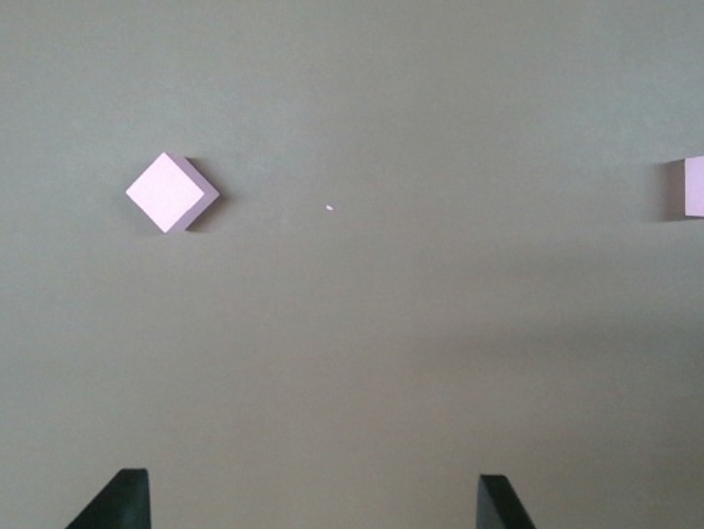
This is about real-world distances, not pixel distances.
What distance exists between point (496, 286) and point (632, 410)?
0.735 ft

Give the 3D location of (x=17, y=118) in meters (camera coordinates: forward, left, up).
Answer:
(0.639, 0.382, 0.166)

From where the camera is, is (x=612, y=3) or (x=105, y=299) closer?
(x=612, y=3)

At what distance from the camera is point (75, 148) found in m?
0.640

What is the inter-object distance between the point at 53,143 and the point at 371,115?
0.365 meters

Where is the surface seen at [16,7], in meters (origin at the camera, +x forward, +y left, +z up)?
(0.625, 0.372, 0.284)

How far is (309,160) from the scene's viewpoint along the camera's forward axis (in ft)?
2.076

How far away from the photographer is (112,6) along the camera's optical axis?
62.1cm

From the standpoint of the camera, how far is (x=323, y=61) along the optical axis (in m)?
0.620

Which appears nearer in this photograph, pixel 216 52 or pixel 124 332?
pixel 216 52

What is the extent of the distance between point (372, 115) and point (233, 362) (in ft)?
1.081

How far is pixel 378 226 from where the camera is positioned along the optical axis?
0.638 m

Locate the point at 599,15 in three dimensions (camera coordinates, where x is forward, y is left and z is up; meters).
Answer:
(0.604, -0.264, 0.265)

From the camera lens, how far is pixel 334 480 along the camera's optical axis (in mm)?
676

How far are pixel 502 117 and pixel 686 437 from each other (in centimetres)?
43.8

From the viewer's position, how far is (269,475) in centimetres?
67.8

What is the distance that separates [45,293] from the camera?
2.172ft

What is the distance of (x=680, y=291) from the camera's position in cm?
63.4

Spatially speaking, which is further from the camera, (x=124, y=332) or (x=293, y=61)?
(x=124, y=332)

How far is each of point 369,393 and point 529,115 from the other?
36.4 centimetres

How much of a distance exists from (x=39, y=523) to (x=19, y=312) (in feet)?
0.915
